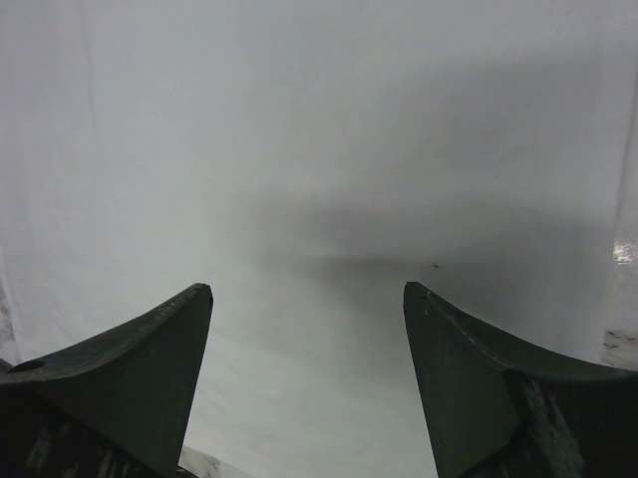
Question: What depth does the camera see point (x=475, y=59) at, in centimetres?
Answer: 12.5

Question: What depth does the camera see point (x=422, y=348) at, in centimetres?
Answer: 12.3

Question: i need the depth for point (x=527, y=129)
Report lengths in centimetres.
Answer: 12.3

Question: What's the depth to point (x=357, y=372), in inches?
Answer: 7.4

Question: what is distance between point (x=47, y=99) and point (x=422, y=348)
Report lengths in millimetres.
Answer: 280

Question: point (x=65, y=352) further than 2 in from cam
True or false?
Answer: True.

